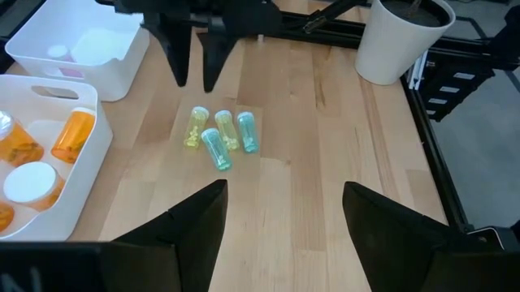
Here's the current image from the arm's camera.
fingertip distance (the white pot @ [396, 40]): 44.4 centimetres
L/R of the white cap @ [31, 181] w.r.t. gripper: left
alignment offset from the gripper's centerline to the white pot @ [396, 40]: right by 21.4 centimetres; up by 7.8 centimetres
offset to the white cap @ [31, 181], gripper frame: left by 25.2 centimetres; down by 6.9 centimetres; forward by 14.7 centimetres
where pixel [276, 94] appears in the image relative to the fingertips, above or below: above
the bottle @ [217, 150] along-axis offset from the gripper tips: 26.2 centimetres
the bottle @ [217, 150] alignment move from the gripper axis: left by 7.6 centimetres; down by 7.7 centimetres
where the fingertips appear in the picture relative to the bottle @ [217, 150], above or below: below
